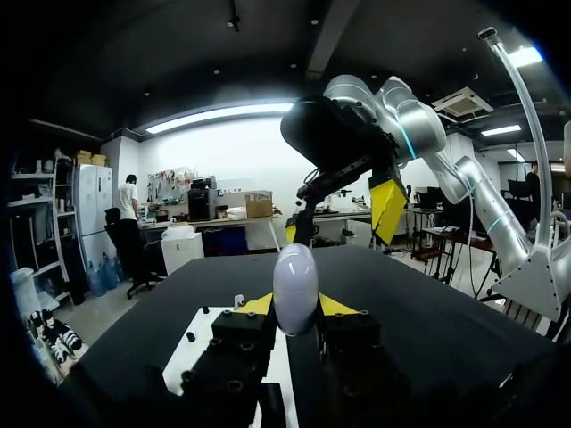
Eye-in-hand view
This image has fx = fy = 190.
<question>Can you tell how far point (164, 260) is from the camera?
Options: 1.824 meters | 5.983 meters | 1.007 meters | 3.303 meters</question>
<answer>1.824 meters</answer>
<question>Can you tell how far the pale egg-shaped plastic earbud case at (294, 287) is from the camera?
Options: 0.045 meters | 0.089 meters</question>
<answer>0.089 meters</answer>
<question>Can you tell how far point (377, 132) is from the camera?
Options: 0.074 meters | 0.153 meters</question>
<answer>0.153 meters</answer>
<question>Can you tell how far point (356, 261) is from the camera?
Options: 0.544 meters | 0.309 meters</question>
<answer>0.544 meters</answer>
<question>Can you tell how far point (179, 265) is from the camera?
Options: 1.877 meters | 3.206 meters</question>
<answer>1.877 meters</answer>
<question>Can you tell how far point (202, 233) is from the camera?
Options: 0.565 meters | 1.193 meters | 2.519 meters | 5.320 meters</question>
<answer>2.519 meters</answer>
